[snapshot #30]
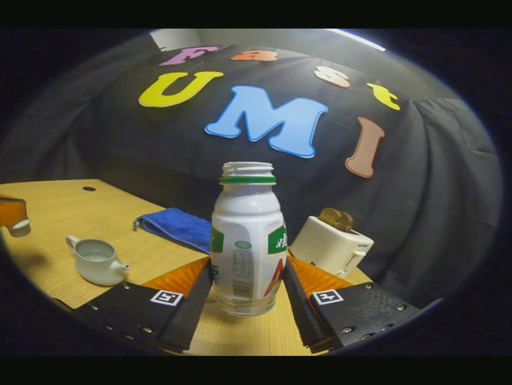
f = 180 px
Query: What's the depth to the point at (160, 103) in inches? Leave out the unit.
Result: 21.8
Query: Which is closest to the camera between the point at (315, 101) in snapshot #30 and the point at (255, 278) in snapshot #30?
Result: point at (255, 278) in snapshot #30
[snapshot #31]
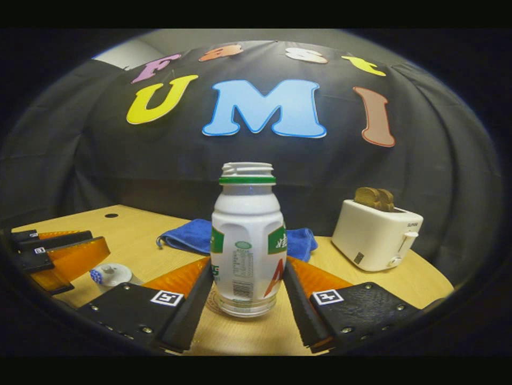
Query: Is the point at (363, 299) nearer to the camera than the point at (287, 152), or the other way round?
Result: point at (363, 299)
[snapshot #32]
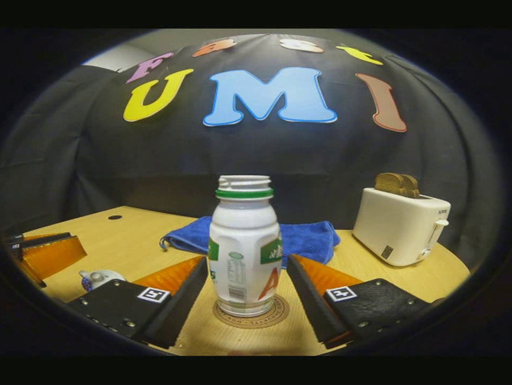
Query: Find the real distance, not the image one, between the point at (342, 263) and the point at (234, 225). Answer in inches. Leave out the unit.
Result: 10.3
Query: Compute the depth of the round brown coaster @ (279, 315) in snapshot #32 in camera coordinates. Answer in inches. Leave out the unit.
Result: 6.0
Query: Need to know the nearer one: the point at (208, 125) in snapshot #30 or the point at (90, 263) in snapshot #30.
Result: point at (90, 263) in snapshot #30
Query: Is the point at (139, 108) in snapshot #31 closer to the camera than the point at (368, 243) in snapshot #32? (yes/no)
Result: No.
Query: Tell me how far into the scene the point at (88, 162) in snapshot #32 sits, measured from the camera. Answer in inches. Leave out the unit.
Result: 19.7
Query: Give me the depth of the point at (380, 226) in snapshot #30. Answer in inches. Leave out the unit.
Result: 23.5
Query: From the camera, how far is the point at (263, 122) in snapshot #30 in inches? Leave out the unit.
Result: 22.2
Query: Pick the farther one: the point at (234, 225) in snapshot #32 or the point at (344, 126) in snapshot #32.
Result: point at (344, 126) in snapshot #32
